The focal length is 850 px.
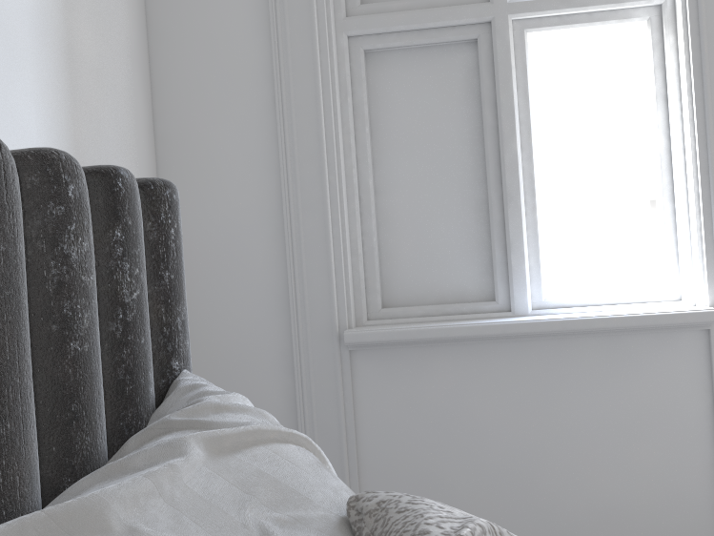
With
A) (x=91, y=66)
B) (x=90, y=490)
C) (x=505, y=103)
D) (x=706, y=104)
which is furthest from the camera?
(x=505, y=103)

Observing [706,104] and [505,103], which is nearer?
[706,104]

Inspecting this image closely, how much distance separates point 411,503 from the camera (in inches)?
37.9

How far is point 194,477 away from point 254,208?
70.0 inches

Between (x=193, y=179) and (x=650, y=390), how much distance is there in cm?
155

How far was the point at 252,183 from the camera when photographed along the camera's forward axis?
8.74 ft

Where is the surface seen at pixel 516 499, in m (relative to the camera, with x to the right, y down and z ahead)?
(0.49, 0.70, 2.57)

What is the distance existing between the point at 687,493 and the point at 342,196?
1368 millimetres

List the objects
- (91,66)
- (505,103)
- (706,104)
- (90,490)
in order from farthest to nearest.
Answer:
(505,103) > (706,104) > (91,66) > (90,490)

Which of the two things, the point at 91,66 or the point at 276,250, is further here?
the point at 276,250

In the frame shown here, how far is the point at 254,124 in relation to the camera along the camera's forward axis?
2662 mm

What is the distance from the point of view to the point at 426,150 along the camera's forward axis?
2745 mm

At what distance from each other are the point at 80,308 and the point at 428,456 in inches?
70.6

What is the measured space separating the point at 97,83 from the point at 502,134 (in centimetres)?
121

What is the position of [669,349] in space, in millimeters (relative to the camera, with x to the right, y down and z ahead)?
(932, 243, 2508)

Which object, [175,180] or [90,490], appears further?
[175,180]

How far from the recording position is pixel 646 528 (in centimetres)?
252

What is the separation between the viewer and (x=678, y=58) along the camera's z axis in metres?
2.56

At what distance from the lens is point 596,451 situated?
2535mm

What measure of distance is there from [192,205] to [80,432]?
1.79m

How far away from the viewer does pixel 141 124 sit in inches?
102

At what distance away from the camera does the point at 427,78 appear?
2.74 m

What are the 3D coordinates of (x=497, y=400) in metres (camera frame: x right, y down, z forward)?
(0.43, 0.40, 2.57)
